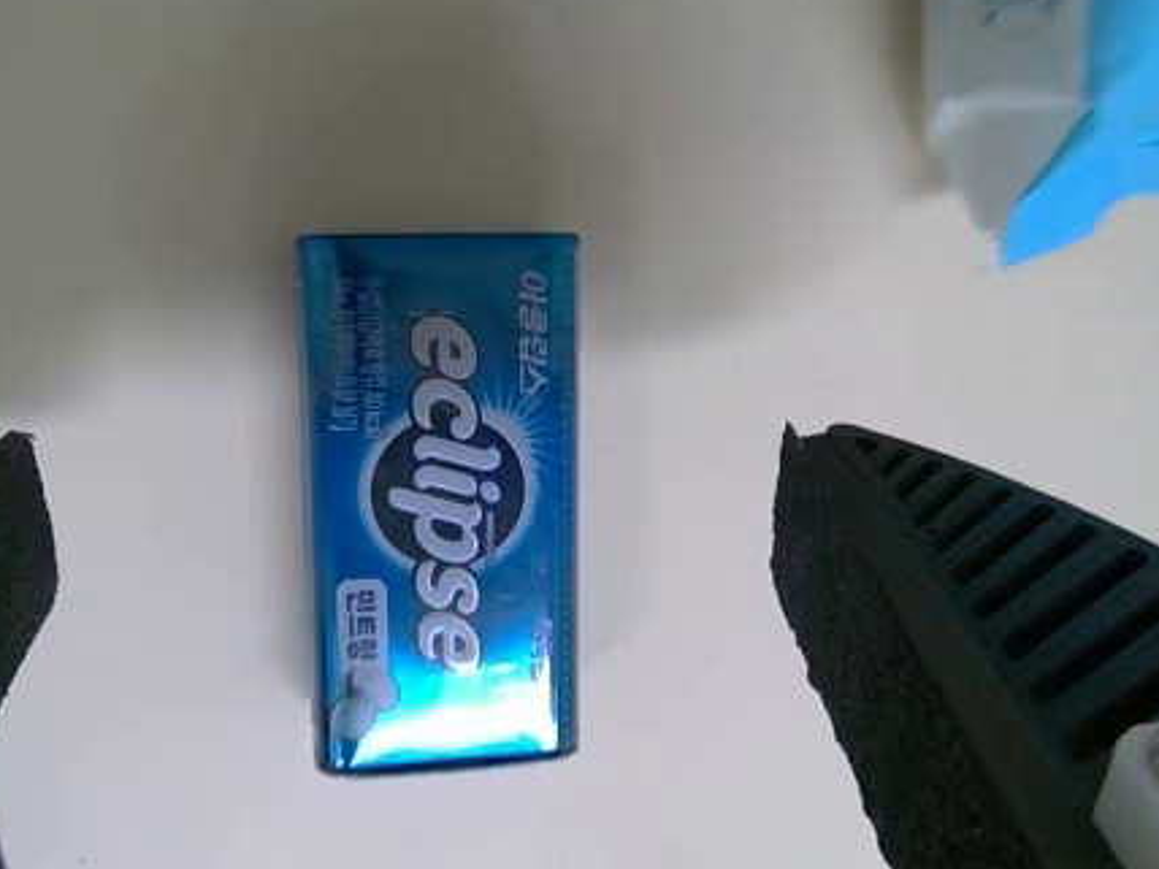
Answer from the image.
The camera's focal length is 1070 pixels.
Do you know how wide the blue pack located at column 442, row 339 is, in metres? 0.039
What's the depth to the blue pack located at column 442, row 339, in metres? 0.153
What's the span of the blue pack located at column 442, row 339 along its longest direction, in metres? 0.079
